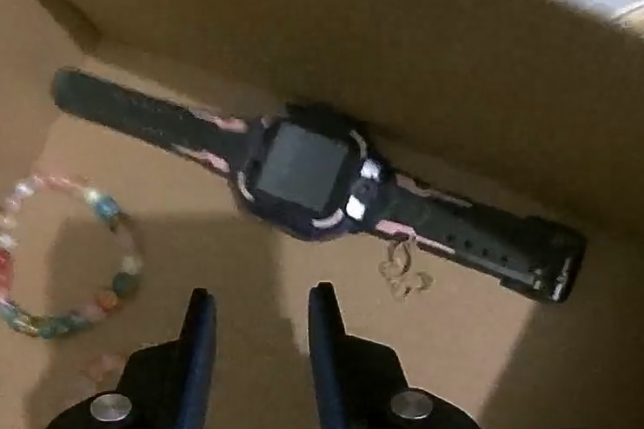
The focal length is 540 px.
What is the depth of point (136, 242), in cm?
21.6
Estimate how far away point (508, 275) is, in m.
0.160
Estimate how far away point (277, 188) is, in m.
0.177
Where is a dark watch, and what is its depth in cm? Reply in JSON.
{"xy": [304, 167], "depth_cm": 17.6}
